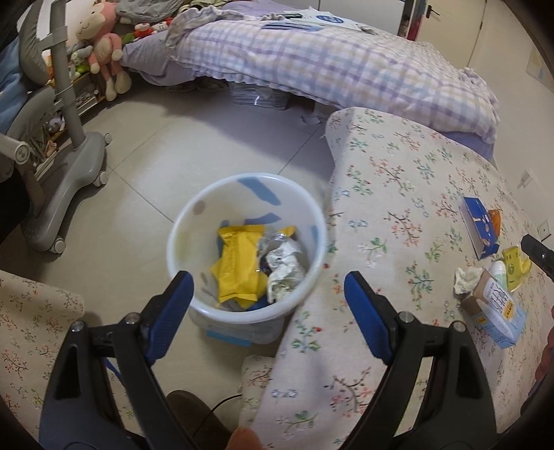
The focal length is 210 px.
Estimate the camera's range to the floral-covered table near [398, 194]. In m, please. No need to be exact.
0.25 meters.
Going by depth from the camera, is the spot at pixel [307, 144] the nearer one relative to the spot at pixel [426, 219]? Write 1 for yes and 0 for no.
0
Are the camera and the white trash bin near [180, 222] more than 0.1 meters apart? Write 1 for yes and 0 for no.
1
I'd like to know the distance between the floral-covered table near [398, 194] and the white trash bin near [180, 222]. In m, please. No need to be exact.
0.29 meters.
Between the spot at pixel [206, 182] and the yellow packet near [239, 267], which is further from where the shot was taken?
The spot at pixel [206, 182].
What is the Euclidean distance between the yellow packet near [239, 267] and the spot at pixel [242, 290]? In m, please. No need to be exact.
0.04 meters.
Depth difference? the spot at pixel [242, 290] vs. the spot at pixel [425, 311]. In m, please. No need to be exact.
0.11 meters.
